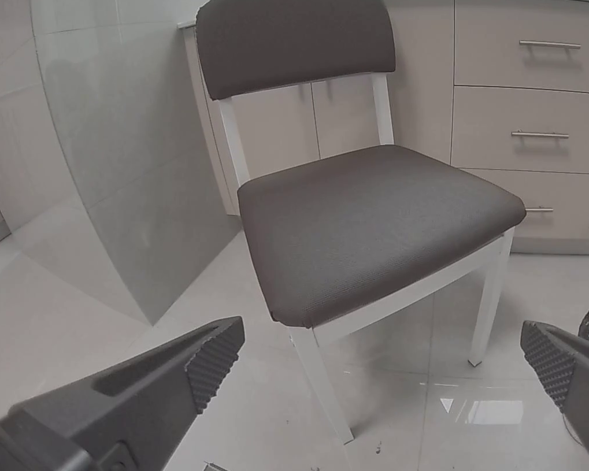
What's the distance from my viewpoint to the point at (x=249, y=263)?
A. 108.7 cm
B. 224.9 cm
A. 108.7 cm

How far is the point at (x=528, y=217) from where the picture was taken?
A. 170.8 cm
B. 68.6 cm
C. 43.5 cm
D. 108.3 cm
B. 68.6 cm

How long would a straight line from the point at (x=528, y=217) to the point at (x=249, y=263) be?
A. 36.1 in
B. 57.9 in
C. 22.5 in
A. 36.1 in

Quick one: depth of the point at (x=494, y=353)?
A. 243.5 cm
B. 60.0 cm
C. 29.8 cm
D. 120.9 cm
B. 60.0 cm

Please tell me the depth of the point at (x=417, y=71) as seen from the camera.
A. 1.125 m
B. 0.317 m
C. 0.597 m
C. 0.597 m

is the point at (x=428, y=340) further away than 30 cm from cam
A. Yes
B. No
A. Yes

